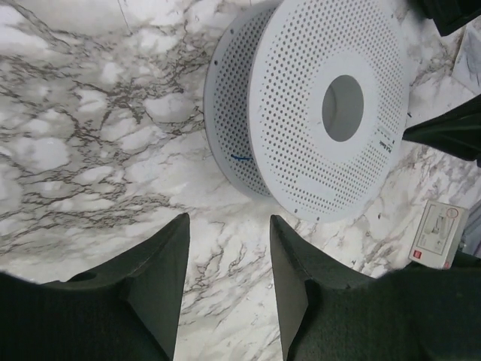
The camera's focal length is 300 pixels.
Tell me how much farther the gripper must advance to line up with the white perforated spool at column 323, row 178. 8.2 centimeters.
If the gripper were to line up with the white perforated spool at column 323, row 178, would it shift left or right? Confirmed: right.
